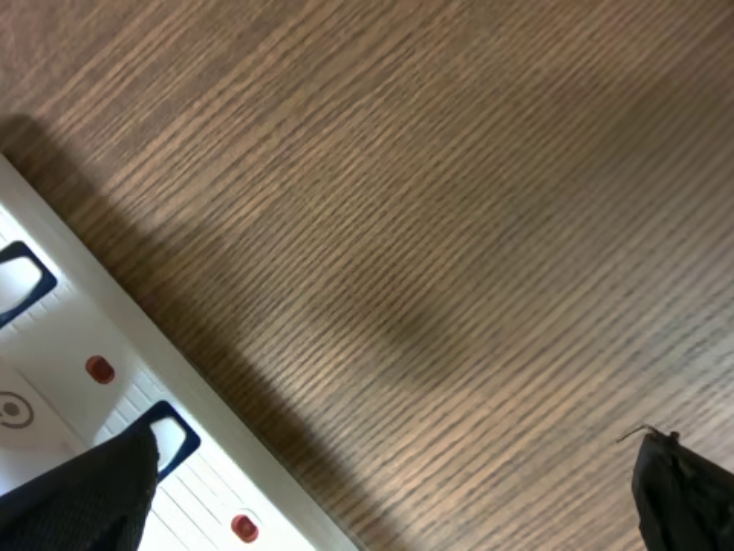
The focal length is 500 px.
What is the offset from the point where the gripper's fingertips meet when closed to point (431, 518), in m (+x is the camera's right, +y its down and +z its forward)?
(0.013, 0.036, 0.048)

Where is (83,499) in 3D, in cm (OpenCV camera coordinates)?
(-4.2, 3.3, 7.6)

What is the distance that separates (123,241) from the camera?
0.482 ft

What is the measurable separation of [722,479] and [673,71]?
107mm

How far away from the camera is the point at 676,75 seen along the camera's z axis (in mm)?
127

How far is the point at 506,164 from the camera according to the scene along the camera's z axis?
0.439 feet

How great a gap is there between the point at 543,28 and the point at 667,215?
6.1cm

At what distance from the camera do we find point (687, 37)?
0.13 metres

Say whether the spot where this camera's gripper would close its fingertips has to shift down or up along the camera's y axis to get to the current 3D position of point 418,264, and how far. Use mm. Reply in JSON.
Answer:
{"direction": "up", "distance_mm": 38}

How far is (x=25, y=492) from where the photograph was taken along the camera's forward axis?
0.230 feet

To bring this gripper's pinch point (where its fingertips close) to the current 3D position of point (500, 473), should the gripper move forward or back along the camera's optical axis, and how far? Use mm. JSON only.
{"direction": "forward", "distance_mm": 45}

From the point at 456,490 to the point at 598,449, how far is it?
42 millimetres

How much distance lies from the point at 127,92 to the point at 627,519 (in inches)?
7.37

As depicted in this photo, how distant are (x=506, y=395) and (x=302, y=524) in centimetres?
6.5

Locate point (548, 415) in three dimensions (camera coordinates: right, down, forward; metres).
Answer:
(0.051, 0.040, 0.137)

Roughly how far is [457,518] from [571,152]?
108 millimetres

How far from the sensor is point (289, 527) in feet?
0.42

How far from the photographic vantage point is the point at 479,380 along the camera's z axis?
0.14 meters

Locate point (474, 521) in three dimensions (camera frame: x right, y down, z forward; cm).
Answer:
(3.1, 7.1, 14.1)

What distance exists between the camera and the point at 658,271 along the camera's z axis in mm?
131

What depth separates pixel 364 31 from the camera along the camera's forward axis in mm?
136

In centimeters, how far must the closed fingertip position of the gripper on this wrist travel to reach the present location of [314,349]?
5.4
